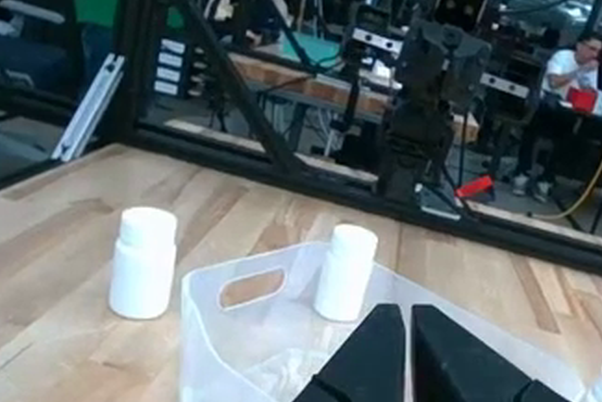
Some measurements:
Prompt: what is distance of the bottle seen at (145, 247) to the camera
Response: Roughly 40.6cm.

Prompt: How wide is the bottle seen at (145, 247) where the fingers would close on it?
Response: Roughly 3.9cm.

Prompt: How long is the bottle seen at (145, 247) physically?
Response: Roughly 7.9cm.

